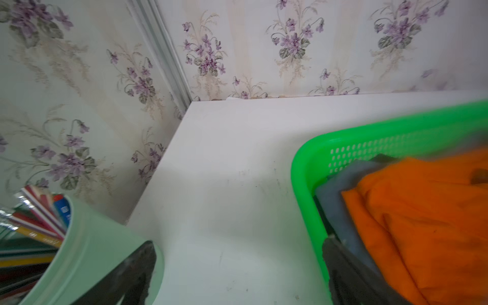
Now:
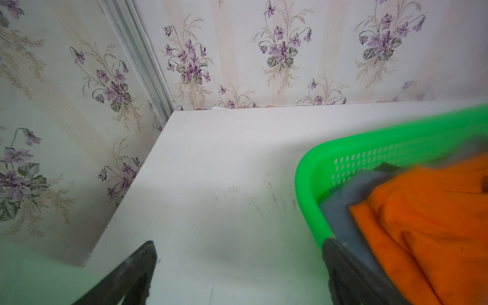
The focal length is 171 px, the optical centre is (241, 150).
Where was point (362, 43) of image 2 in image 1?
[377, 31]
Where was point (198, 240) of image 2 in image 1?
[212, 213]
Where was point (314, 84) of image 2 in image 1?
[326, 74]
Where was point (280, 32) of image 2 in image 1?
[292, 24]
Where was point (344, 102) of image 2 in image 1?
[357, 92]
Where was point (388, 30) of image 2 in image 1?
[406, 17]
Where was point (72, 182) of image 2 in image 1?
[112, 163]
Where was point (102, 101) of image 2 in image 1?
[132, 95]
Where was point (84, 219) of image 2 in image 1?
[122, 193]
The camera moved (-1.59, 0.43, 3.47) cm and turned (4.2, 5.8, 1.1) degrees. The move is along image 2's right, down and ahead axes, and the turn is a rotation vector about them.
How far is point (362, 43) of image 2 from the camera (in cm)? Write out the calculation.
In image 1: (377, 31)
Lens distortion: small, but non-square pixels can throw off triangulation
Depth ≈ 36.0 cm
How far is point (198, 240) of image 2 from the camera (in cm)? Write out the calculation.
In image 1: (212, 213)
Lens distortion: small, but non-square pixels can throw off triangulation
Depth ≈ 24.1 cm
